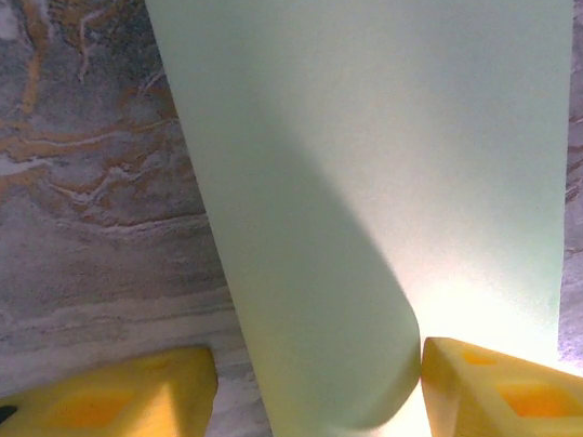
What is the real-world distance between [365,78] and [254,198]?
31mm

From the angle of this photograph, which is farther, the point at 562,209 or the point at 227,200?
the point at 562,209

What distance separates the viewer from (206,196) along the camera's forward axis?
0.079 metres

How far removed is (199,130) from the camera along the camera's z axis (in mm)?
75

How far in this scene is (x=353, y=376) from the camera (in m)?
0.101

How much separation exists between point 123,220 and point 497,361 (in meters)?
0.072

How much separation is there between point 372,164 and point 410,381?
0.058 metres

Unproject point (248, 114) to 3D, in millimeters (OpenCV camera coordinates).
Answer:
(-8, -19, 76)

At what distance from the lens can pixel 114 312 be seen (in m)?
0.083

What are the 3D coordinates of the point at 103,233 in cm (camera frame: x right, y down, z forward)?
(-3.4, 0.3, 7.7)

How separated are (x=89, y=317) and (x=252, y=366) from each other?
3.6cm

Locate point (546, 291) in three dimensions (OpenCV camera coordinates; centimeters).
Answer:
(7.2, 2.1, 11.7)

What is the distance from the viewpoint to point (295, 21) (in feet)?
0.238

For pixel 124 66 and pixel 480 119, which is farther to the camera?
pixel 480 119

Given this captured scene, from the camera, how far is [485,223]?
0.101 metres

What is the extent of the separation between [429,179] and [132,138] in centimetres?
6.1

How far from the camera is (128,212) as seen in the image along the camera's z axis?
0.077 m

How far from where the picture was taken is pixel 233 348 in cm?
9.4

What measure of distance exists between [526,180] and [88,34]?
98 mm

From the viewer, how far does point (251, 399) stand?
0.329 ft
